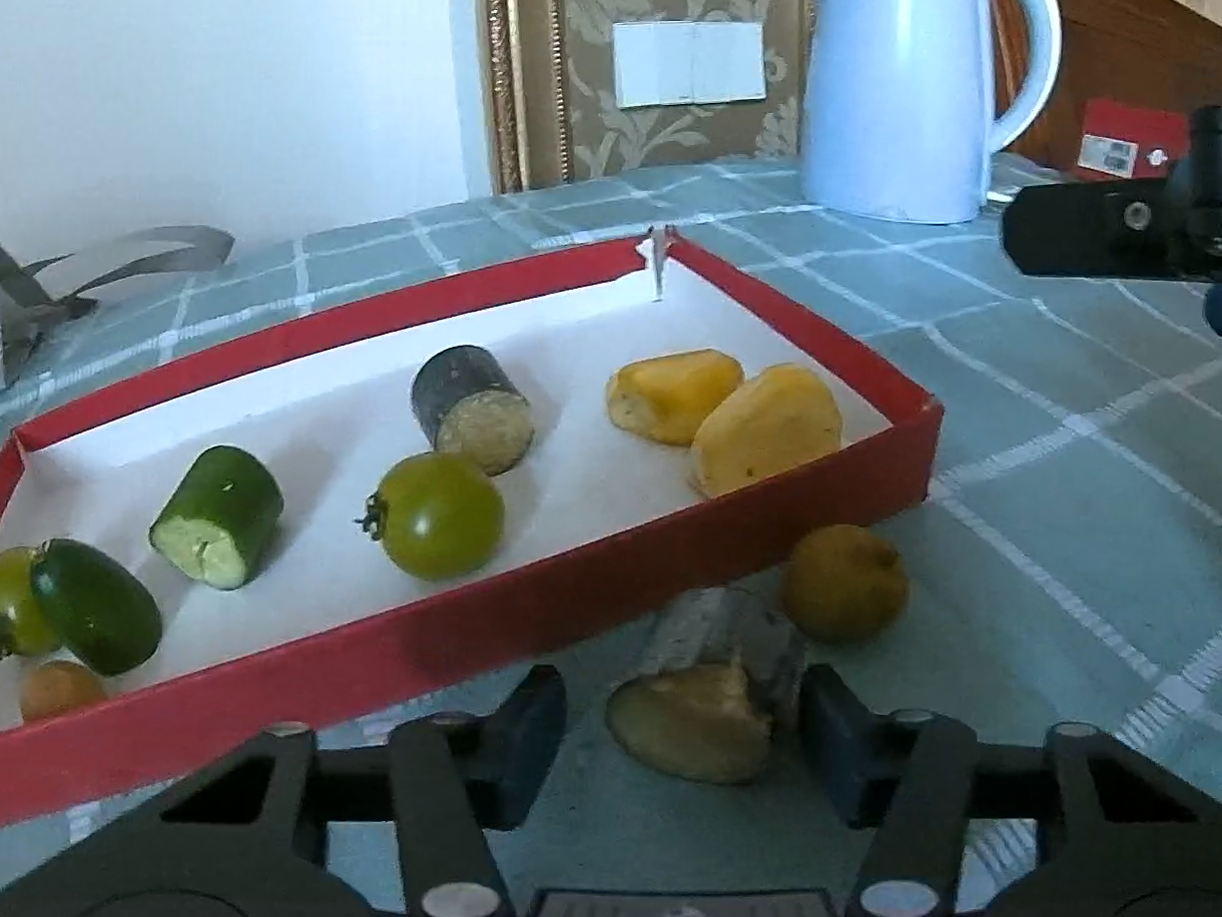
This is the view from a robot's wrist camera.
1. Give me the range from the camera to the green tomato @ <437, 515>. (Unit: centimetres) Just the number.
18.5
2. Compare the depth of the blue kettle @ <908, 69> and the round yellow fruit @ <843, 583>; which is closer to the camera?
round yellow fruit
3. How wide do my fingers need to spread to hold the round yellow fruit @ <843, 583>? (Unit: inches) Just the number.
1.2
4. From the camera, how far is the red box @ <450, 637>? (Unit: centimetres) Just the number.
16.0
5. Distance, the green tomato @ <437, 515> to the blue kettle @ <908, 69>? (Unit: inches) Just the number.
18.7
